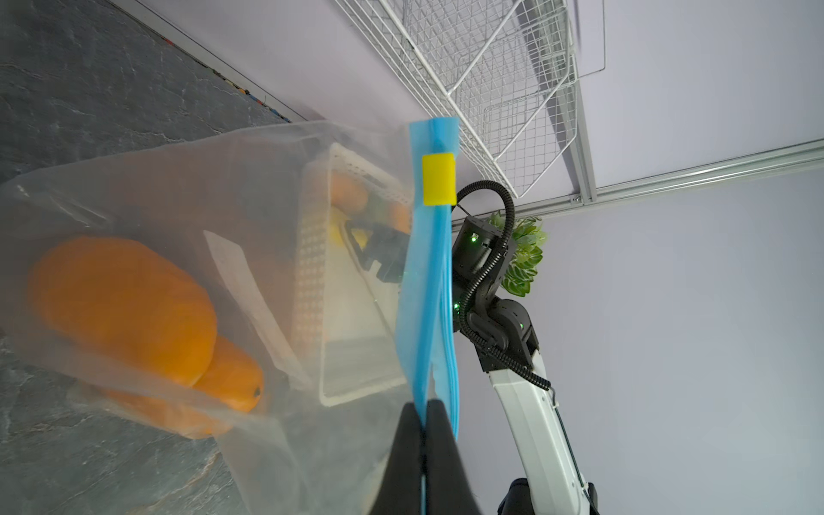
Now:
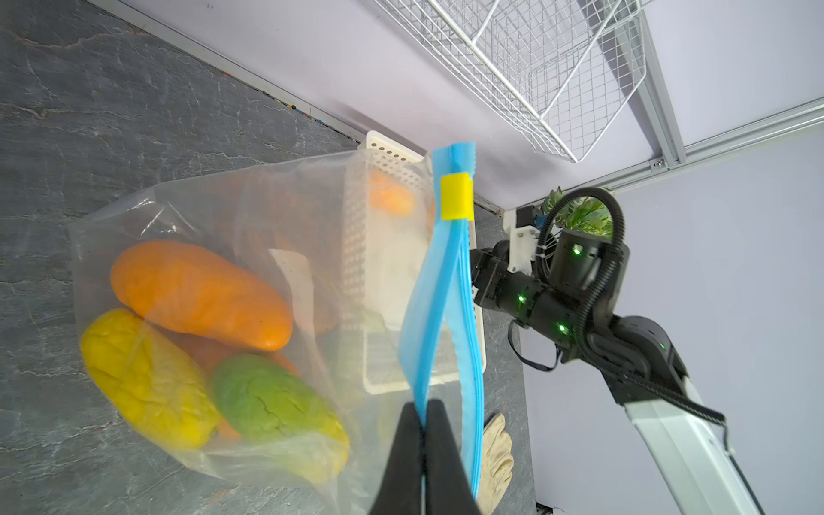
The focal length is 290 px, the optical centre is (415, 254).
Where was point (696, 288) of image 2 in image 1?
[594, 306]
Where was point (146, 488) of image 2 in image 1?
[41, 514]
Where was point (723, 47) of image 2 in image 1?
[630, 118]
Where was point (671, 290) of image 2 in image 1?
[576, 306]
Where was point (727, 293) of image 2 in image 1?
[615, 312]
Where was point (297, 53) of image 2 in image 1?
[259, 39]
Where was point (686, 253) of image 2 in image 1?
[589, 276]
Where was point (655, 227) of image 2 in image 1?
[569, 252]
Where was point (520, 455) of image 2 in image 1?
hidden
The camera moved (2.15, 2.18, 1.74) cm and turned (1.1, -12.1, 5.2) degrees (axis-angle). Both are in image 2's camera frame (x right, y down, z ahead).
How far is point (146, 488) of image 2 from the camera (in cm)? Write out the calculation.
Match in image 1: (41, 514)
Lens distortion: small, but non-square pixels can throw off triangulation
Depth: about 26.0 cm
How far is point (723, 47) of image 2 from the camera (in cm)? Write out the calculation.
Match in image 1: (630, 118)
Lens distortion: small, but non-square pixels can throw off triangulation
Depth: about 40.4 cm
